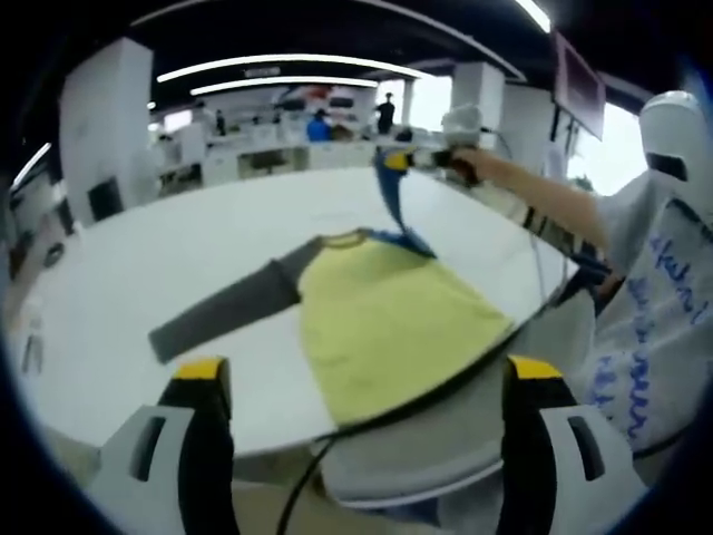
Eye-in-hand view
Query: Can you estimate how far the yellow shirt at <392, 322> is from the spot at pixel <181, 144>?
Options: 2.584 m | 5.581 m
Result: 2.584 m
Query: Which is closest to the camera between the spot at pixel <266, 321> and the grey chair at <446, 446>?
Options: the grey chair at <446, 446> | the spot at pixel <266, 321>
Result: the grey chair at <446, 446>
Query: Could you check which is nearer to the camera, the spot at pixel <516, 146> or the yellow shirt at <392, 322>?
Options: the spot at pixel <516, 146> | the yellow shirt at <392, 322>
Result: the yellow shirt at <392, 322>
